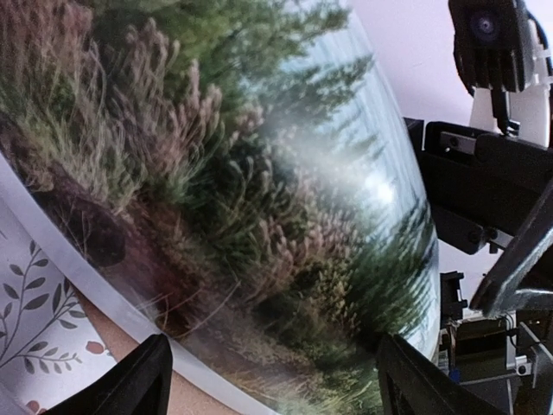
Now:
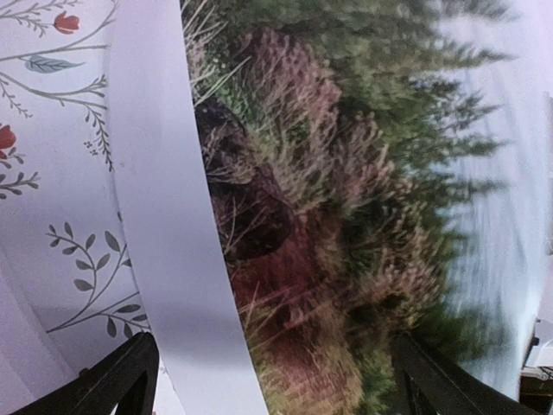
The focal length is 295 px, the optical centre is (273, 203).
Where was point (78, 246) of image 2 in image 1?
out of view
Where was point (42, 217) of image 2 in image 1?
out of view
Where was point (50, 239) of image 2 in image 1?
out of view
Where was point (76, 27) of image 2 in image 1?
out of view
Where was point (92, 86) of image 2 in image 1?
out of view
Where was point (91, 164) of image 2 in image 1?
out of view
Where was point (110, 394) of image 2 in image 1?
on the gripper
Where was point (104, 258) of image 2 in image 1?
[8, 306]
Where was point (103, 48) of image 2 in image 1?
out of view
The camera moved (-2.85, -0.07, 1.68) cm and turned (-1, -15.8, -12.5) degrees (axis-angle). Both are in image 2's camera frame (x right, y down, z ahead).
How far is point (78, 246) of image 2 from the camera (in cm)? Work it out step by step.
Match in image 1: out of view, so can't triangulate
Estimated depth: about 8.6 cm
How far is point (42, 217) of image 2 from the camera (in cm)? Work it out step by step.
Match in image 1: out of view, so can't triangulate
Estimated depth: about 7.8 cm
